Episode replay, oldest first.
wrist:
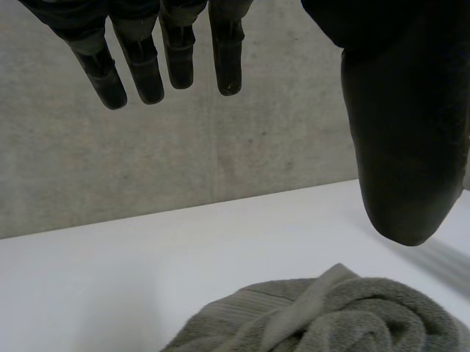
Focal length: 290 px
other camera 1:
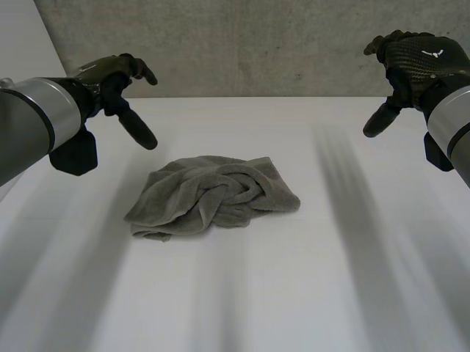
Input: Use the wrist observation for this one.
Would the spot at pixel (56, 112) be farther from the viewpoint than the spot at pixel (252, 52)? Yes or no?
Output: No
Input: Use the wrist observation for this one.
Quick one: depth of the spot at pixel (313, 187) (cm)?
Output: Roughly 83.2 centimetres from the viewpoint.
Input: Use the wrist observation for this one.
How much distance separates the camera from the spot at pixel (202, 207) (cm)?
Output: Roughly 72.8 centimetres from the viewpoint.
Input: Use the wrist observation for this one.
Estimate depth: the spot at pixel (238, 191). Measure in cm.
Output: Its depth is about 76.4 centimetres.
